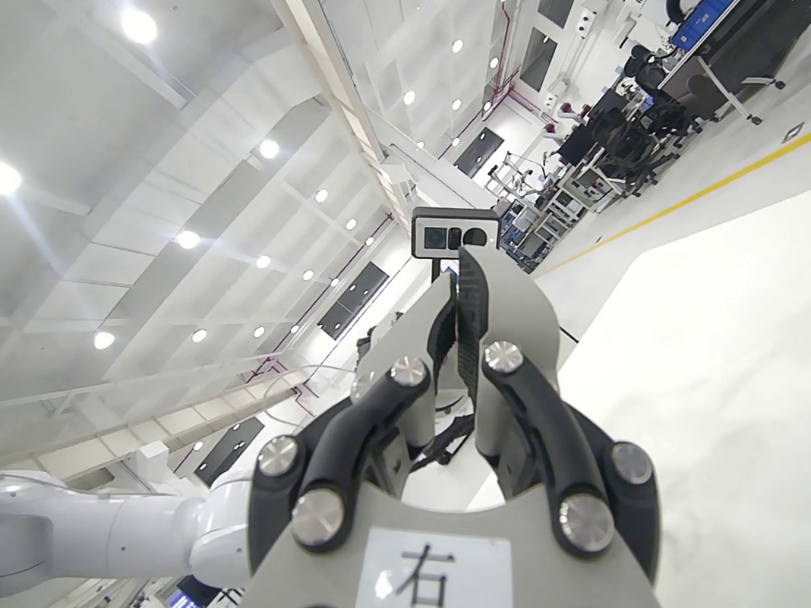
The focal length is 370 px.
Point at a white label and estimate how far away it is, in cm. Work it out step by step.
Location: (415, 578)
Edge pixels: (362, 573), (512, 587)
Apparent span = √((512 − 362)² + (587 − 573)²) = 151 px
True span ≈ 2.2 cm
Depth = focal length × true span / apparent span = 370 × 2.2 / 151 = 5.4 cm
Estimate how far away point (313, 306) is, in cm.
670.7
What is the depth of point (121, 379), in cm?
448.2
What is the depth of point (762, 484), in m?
0.212
